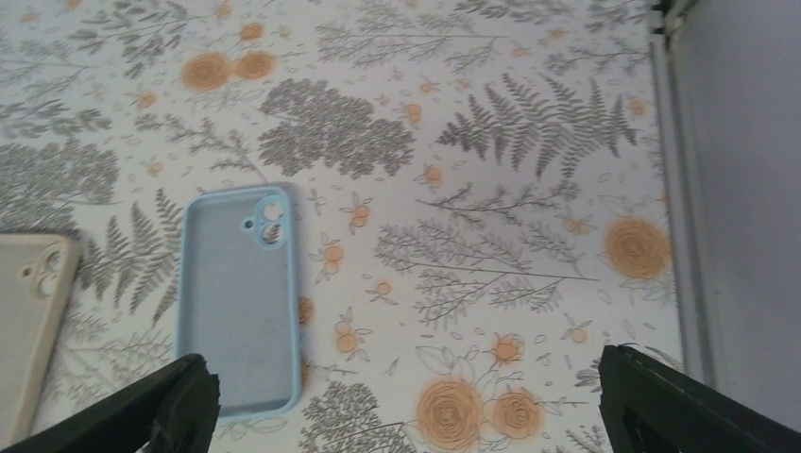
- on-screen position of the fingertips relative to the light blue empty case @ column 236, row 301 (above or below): below
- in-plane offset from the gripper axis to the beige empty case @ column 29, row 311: left: 25.4 cm / down: 9.3 cm
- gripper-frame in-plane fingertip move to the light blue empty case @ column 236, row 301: left: 11.6 cm / down: 8.7 cm
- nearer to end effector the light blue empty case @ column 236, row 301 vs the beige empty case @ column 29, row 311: light blue empty case
